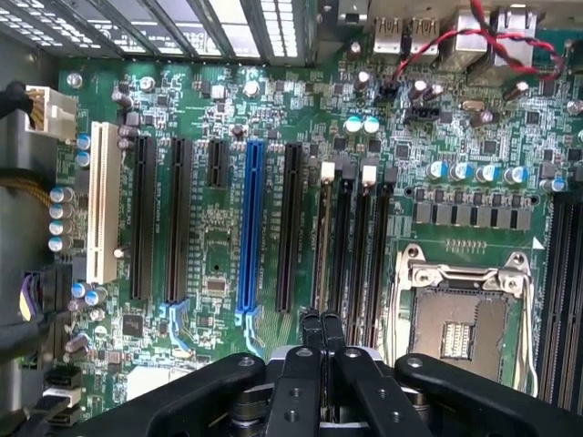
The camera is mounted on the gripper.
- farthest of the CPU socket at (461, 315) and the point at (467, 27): The CPU socket at (461, 315)
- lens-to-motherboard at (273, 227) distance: 19.8 centimeters
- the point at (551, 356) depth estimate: 19.0 centimeters
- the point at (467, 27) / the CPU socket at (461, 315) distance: 14.2 centimeters
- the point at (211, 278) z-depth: 20.2 centimeters
